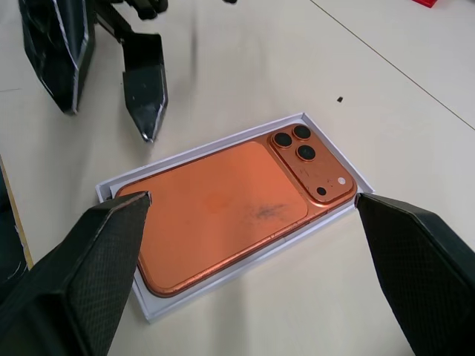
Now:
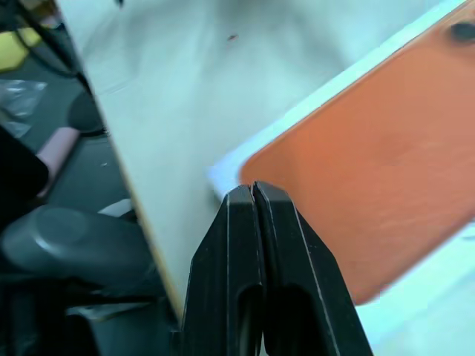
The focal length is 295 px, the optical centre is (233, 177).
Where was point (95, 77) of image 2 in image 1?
out of view
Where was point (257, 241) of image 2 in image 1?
on the gripper
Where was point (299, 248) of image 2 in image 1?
on the gripper
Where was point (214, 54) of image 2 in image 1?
[113, 88]
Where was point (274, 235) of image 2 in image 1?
on the gripper
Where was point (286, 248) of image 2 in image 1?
on the gripper
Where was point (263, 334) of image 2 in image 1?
on the gripper
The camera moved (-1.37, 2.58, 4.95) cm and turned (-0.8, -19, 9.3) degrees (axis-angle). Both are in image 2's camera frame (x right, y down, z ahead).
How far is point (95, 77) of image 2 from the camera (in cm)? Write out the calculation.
Match in image 1: out of view, so can't triangulate
Depth by eye ≈ 26.0 cm
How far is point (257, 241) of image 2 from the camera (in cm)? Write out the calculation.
Match in image 1: it moves with the camera, so can't triangulate
Depth by eye ≈ 6.5 cm
